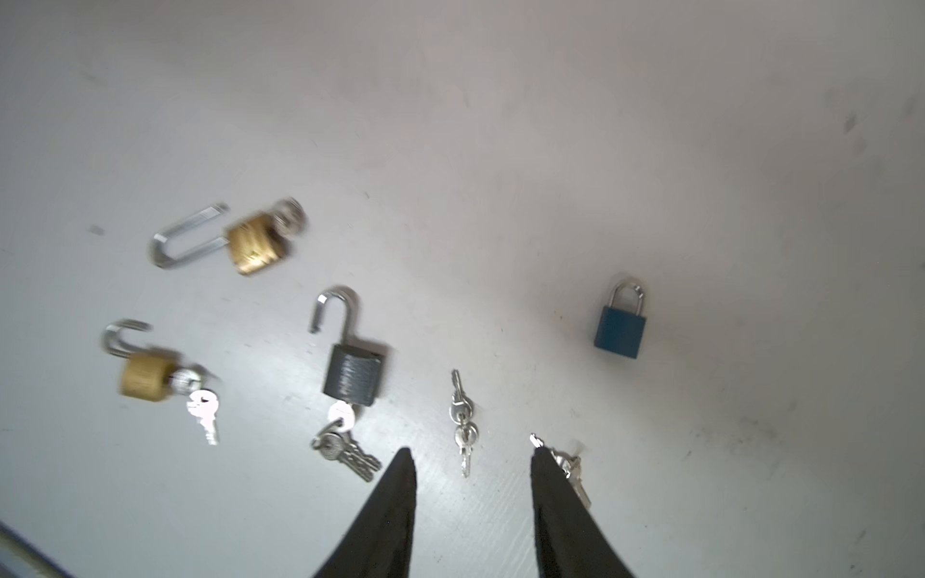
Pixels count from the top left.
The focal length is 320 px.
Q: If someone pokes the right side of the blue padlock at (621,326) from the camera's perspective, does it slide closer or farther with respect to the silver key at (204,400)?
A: Closer
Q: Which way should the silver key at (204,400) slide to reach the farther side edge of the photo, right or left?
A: Right
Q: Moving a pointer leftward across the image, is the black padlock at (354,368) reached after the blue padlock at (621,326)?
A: Yes
